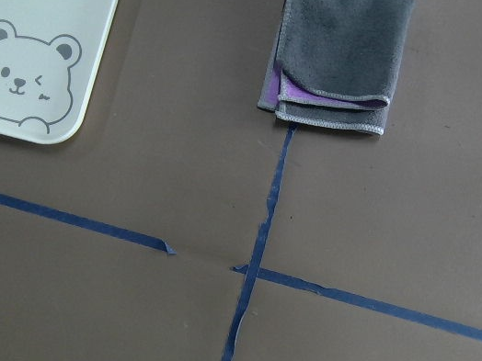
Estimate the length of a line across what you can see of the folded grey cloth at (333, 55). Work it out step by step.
Actual span ≈ 11.8 cm
Edges: (274, 41), (398, 72)
Apparent span = √((398 - 274)² + (72 - 41)²) = 128 px
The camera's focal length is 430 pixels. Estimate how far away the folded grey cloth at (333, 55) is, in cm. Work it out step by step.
Distance = focal length × actual span / apparent span = 430 × 11.8 / 128 = 39.6 cm
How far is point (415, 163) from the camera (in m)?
0.398
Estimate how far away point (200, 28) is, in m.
0.413
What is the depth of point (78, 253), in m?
0.399
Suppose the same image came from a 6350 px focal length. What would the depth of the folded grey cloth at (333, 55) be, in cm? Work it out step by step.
Distance = focal length × actual span / apparent span = 6350 × 11.8 / 128 = 585.4 cm
